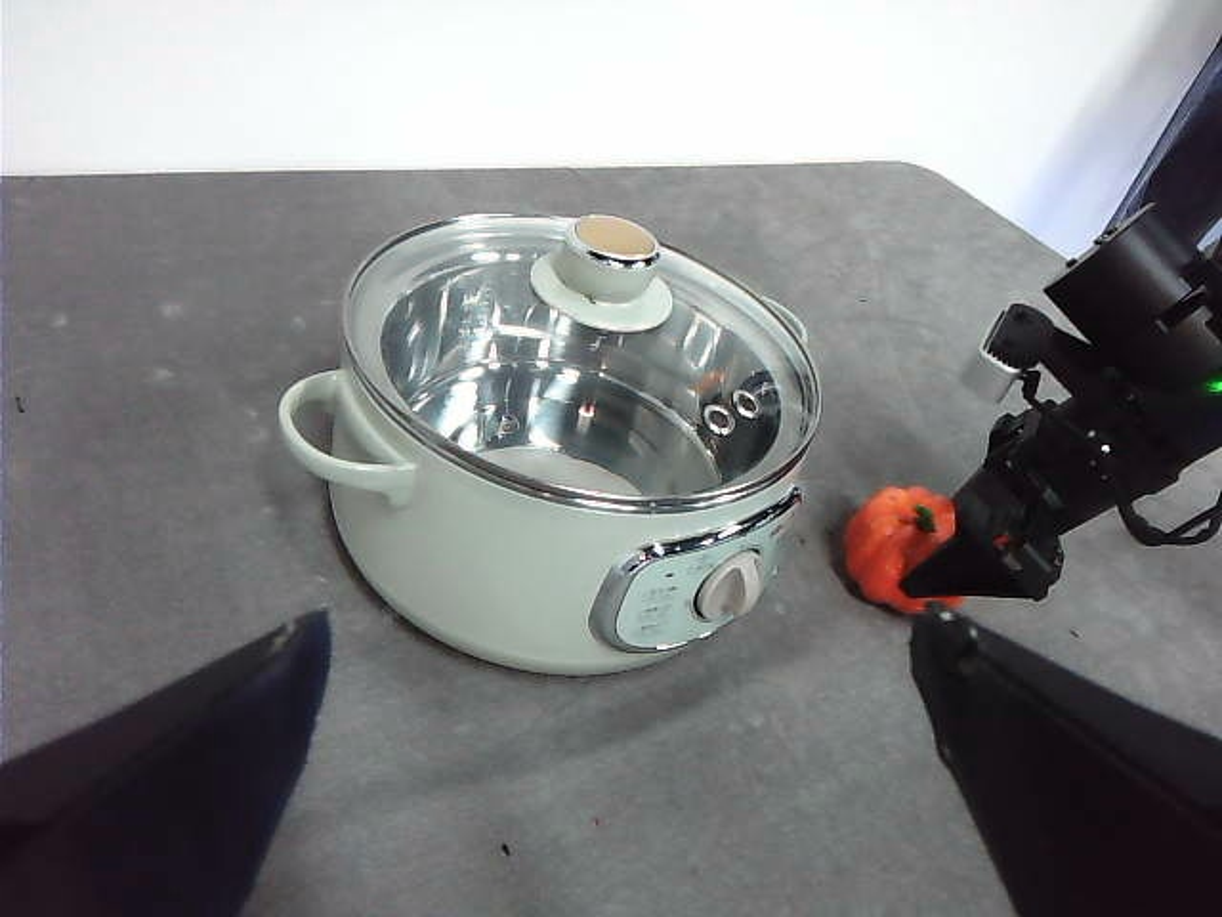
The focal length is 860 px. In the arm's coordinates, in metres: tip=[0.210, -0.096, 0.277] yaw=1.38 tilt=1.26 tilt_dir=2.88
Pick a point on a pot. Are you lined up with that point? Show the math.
Pot: at (480, 554)
Spot straight below the gripper: below the picture
Gap right in the picture ≈ -0.027 m
Gap up in the picture ≈ 0.177 m
Picture right, in the arm's axes = (cos(yaw), sin(yaw)) = (cos(1.38), sin(1.38)) = (0.190, 0.982)
Picture up, in the arm's axes = (-sin(yaw), cos(yaw)) = (-0.982, 0.190)
Move = gap right · picture right + gap up · picture up = -0.027 · (0.190, 0.982) + 0.177 · (-0.982, 0.190) = (-0.179, 0.007) m
Goal = tip + move = (0.210, -0.096) + (-0.179, 0.007) = (0.031, -0.089) m
Distance to move = √((-0.179)² + 0.007²) = 0.179 m
Lined up (within 0.02 m)? 0.179 ≥ 0.02, so no
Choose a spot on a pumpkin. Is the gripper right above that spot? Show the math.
Pumpkin: at (883, 545)
Spot straight below the gripper: below the picture
Gap right in the picture ≈ 0.203 m
Gap up in the picture ≈ 0.280 m
Picture right, in the arm's axes = (cos(yaw), sin(yaw)) = (cos(1.38), sin(1.38)) = (0.190, 0.982)
Picture up, in the arm's axes = (-sin(yaw), cos(yaw)) = (-0.982, 0.190)
Move = gap right · picture right + gap up · picture up = 0.203 · (0.190, 0.982) + 0.280 · (-0.982, 0.190) = (-0.236, 0.253) m
Goal = tip + move = (0.210, -0.096) + (-0.236, 0.253) = (-0.026, 0.157) m
Distance to move = √((-0.236)² + 0.253²) = 0.346 m
Lined up (within 0.02 m)? 0.346 ≥ 0.02, so no
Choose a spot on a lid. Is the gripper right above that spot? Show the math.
Lid: at (480, 344)
Spot straight below the gripper: below the picture
Gap right in the picture ≈ -0.047 m
Gap up in the picture ≈ 0.345 m
Picture right, in the arm's axes = (cos(yaw), sin(yaw)) = (cos(1.38), sin(1.38)) = (0.190, 0.982)
Picture up, in the arm's axes = (-sin(yaw), cos(yaw)) = (-0.982, 0.190)
Move = gap right · picture right + gap up · picture up = -0.047 · (0.190, 0.982) + 0.345 · (-0.982, 0.190) = (-0.348, 0.019) m
Goal = tip + move = (0.210, -0.096) + (-0.348, 0.019) = (-0.138, -0.077) m
Distance to move = √((-0.348)² + 0.019²) = 0.349 m
Lined up (within 0.02 m)? 0.349 ≥ 0.02, so no
